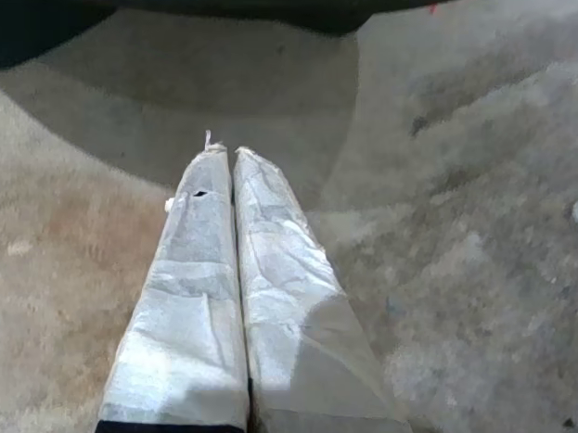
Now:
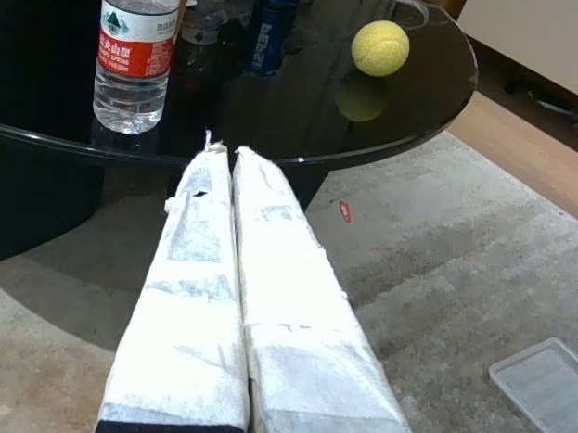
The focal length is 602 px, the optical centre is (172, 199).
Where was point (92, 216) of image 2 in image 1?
[118, 9]
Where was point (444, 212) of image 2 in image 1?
[555, 0]
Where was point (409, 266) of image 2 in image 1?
[499, 73]
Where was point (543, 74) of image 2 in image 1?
out of view
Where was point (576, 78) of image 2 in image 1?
out of view
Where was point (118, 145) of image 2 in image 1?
out of view
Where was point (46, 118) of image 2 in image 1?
out of view
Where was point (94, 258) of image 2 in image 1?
[120, 64]
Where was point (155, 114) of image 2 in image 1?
out of view
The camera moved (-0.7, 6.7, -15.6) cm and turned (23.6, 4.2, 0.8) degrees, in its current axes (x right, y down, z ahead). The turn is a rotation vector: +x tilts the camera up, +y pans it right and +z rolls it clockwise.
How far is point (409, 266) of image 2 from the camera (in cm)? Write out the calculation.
In image 1: (499, 73)
Lens distortion: small
Without the rotation = (499, 73) rotated by (-23.6, -4.2, -0.8) degrees = (443, 320)
Disparity in y = 320 - 266 = 54 px
Pixels from centre = 320 - 199 = 121 px
Depth = (focal length · move down - pixels from centre · move ahead) / disparity = (602 · 6.7 - 121 · (-15.6)) / 54 = (4033.4 - (-1887.6)) / 54 = 5921 / 54 = 109.6 cm
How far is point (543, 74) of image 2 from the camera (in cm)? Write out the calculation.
In image 1: out of view, so can't triangulate
Depth by eye ≈ 166.9 cm
